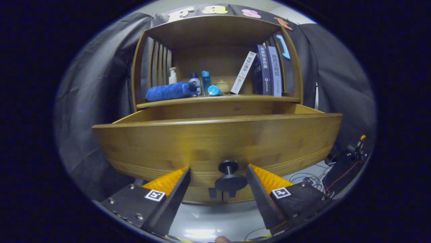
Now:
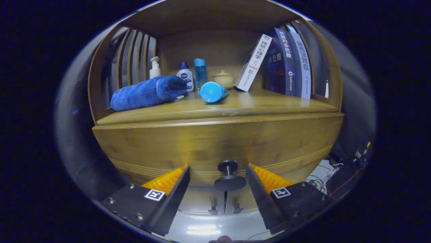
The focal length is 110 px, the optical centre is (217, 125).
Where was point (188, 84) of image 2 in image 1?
[197, 89]
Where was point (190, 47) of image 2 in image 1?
[198, 61]
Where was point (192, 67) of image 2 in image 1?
[200, 77]
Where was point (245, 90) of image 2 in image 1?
[236, 93]
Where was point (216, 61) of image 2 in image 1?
[217, 72]
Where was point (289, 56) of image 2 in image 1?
[266, 67]
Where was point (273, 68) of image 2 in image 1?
[257, 76]
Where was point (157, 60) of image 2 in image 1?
[174, 70]
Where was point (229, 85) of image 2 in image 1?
[226, 90]
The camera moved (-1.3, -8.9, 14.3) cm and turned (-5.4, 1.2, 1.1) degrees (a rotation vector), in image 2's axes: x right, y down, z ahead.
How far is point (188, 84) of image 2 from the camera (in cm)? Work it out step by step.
In image 1: (197, 89)
Lens distortion: too large to triangulate
Estimated depth ≈ 36.1 cm
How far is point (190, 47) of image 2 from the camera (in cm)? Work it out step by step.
In image 1: (198, 61)
Lens distortion: too large to triangulate
Estimated depth ≈ 35.2 cm
